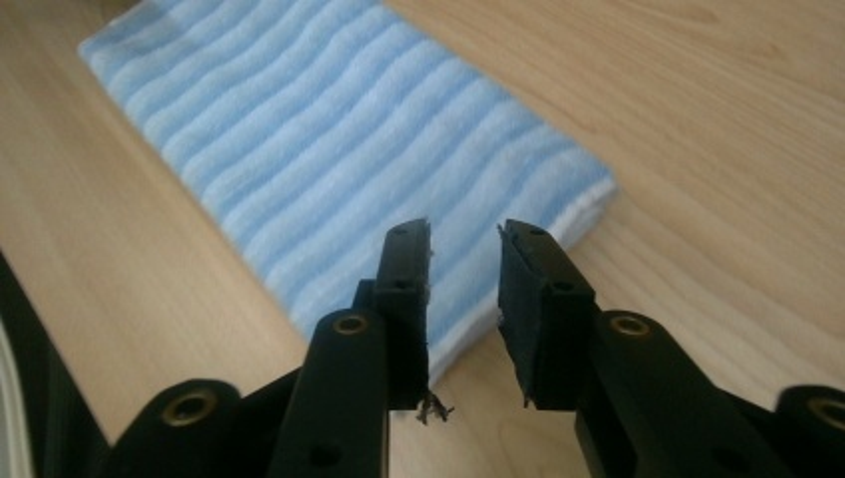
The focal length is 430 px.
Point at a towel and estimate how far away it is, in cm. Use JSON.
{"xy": [333, 134], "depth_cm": 22.6}
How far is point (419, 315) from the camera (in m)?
0.08
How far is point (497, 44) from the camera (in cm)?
23.6
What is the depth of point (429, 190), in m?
0.21
